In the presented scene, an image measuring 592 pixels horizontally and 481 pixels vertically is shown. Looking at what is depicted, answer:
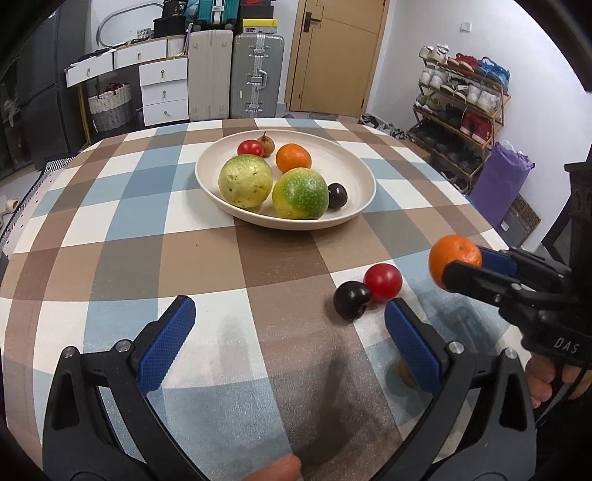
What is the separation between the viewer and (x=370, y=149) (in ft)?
1.254

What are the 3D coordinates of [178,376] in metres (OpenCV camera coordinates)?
(-0.066, 0.086, 0.104)

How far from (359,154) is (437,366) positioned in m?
0.353

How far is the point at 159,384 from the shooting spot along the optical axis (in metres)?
0.061

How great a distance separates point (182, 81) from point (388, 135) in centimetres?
141.5

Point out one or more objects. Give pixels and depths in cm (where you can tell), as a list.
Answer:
- small brown fruit (405, 374)
- cream plate (355, 163): 27.4 cm
- red tomato (383, 282): 14.4 cm
- dark plum (350, 300): 13.8 cm
- shoe rack (463, 100): 91.6 cm

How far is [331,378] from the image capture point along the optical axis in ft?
0.384

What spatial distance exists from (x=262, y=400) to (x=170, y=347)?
6.5 centimetres

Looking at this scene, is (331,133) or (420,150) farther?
(420,150)

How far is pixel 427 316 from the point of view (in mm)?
153

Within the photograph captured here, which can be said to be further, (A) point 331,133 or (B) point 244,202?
(A) point 331,133

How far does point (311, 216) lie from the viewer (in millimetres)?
180

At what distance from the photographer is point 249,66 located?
122.0 centimetres

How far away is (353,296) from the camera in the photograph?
138 mm

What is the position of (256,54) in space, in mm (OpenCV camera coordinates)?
(-223, -1177, 1167)

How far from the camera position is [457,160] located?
113.6 cm

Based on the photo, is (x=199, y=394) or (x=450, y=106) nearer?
(x=199, y=394)

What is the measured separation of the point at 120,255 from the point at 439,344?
224 millimetres
